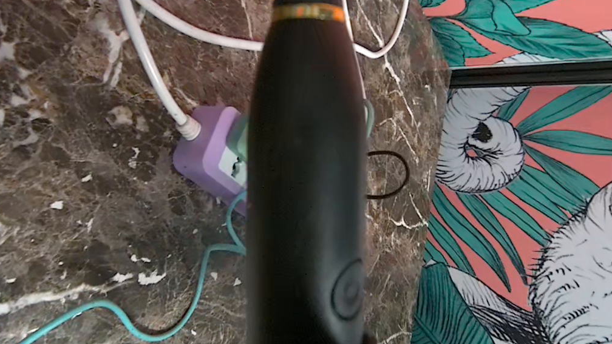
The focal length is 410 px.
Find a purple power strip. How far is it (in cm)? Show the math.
Location: (206, 160)
Edge pixels: (173, 154), (234, 154)
Span in pixels = 234 − 173 = 61 px
True span ≈ 4.1 cm
Depth = focal length × true span ÷ span in pixels = 410 × 4.1 ÷ 61 = 27.6 cm
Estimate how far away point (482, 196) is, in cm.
79.1
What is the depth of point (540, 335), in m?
0.665
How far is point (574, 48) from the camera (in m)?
0.739
